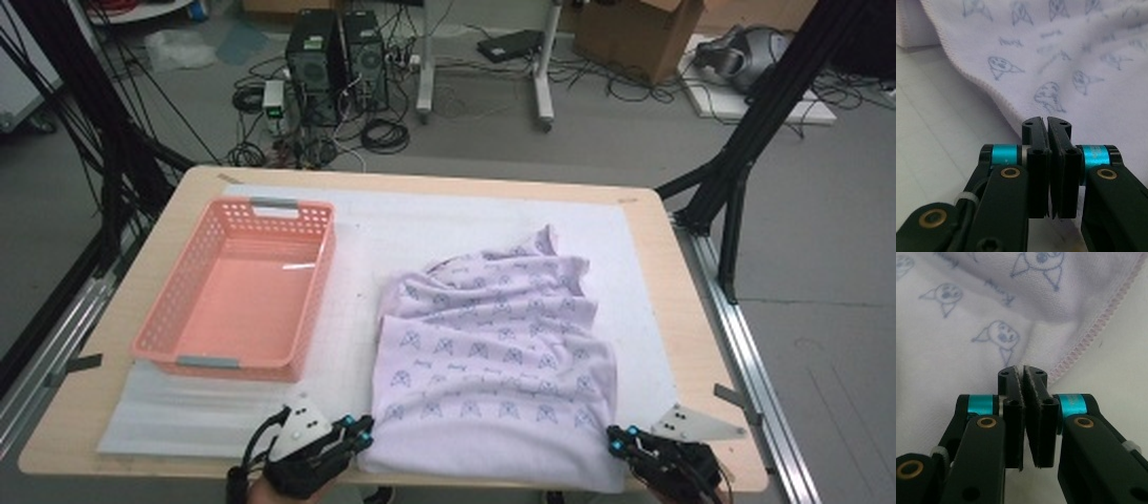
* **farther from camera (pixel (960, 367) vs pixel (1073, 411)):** pixel (960, 367)
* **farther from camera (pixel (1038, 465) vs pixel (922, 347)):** pixel (922, 347)
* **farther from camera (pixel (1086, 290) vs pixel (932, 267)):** pixel (932, 267)
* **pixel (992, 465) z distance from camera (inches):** 2.1
